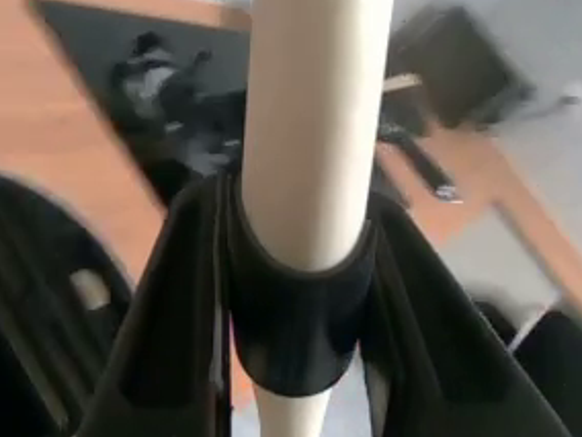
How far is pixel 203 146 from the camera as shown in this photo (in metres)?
0.85

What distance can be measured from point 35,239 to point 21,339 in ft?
0.15

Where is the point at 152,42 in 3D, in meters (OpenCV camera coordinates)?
(-0.184, -0.232, 0.871)

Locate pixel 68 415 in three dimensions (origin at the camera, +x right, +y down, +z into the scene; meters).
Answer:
(-0.080, 0.071, 0.231)

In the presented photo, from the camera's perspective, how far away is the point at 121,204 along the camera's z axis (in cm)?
65.9

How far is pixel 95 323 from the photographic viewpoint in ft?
0.87

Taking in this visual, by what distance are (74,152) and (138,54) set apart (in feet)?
0.76

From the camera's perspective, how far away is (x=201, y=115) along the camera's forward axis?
0.88 metres

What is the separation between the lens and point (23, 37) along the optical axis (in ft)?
2.24

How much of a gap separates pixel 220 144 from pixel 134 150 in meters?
0.18

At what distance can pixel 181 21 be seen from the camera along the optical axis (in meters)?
0.99

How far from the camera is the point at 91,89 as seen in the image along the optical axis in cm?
72.9

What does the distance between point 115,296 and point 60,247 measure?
0.104ft

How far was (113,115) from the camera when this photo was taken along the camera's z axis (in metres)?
0.73

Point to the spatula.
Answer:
(328, 44)
